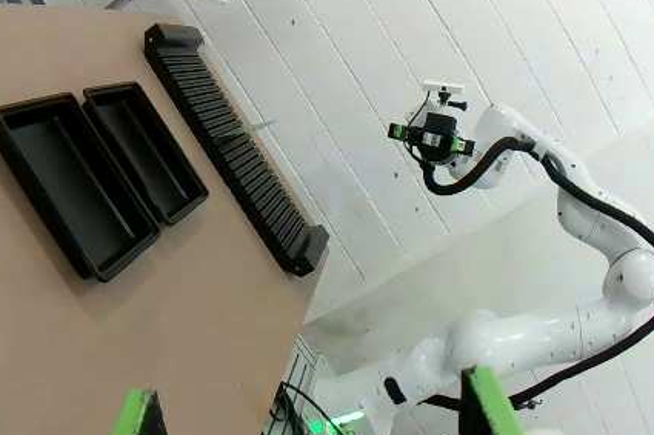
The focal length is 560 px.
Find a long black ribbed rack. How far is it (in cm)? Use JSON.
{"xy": [296, 245], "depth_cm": 92.4}
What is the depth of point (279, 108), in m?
2.029
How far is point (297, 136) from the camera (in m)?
2.040
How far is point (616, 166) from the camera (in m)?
1.812
